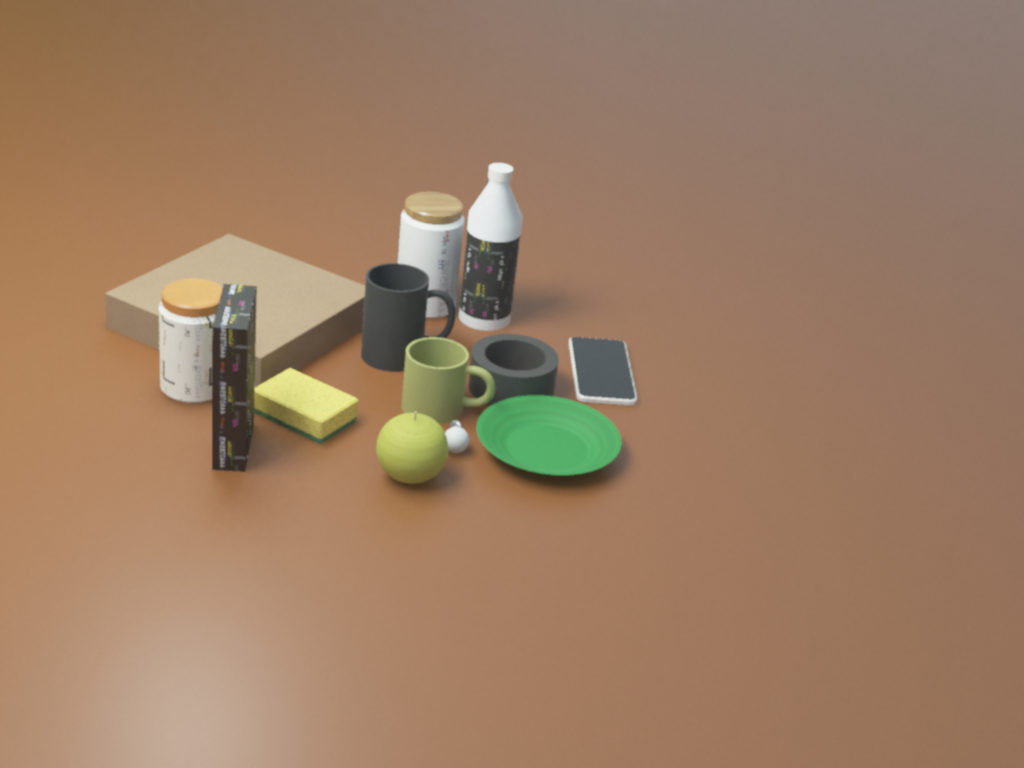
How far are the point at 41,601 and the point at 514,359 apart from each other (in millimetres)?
681

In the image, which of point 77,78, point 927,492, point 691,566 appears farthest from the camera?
point 77,78

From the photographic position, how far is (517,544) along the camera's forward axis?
1.552m

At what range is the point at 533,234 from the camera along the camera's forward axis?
2.226 metres

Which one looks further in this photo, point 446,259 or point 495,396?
point 446,259

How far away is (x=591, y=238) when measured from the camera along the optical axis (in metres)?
2.236

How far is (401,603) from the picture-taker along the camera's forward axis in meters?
1.449

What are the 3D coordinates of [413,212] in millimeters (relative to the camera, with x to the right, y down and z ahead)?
(-126, -220, 1889)

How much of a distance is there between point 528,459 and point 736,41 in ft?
5.853

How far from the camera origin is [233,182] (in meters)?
2.274

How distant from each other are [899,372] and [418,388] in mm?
676

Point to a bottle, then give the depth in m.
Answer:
(491, 254), 1.894 m

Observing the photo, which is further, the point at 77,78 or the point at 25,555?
the point at 77,78

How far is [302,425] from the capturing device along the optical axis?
167.8 cm

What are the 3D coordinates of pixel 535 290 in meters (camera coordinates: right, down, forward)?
(0.033, -0.131, 2.066)

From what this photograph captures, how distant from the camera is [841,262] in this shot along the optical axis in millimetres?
2258

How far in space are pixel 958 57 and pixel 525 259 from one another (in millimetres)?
1579

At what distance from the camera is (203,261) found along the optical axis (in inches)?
75.83
